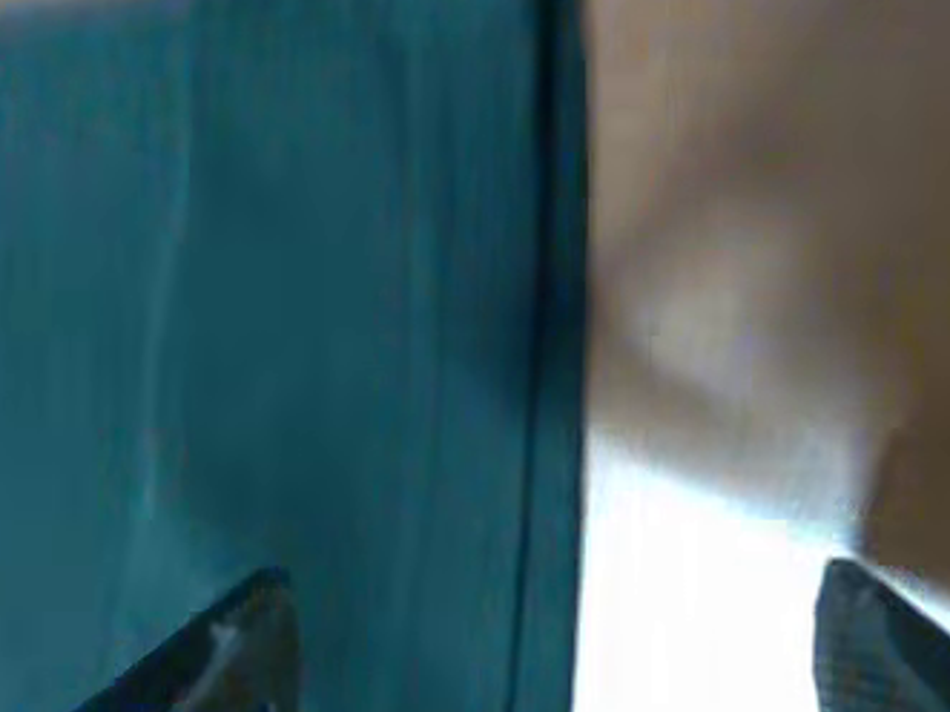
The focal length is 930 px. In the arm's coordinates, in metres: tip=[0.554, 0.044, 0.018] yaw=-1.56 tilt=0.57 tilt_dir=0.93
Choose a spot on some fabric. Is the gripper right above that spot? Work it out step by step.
Fabric: pixel (113, 262)
Going straight down, the gripper lands at: (637, 559)
Error right in the picture ≈ -0.093 m
Error up in the picture ≈ 0.035 m
Picture right, in the arm's axes = (cos(yaw), sin(yaw)) = (cos(-1.56), sin(-1.56)) = (0.011, -1.000)
Picture up, in the arm's axes = (-sin(yaw), cos(yaw)) = (1.000, 0.011)
Move = error right × picture right + error up × picture up = -0.093 × (0.011, -1.000) + 0.035 × (1.000, 0.011) = (0.034, 0.093) m
Target = tip + move = (0.554, 0.044) + (0.034, 0.093) = (0.588, 0.137) m
Length of the move = √(0.034² + 0.093²) = 0.099 m
Lined up (within 0.02 m)? 0.099 ≥ 0.02, so no
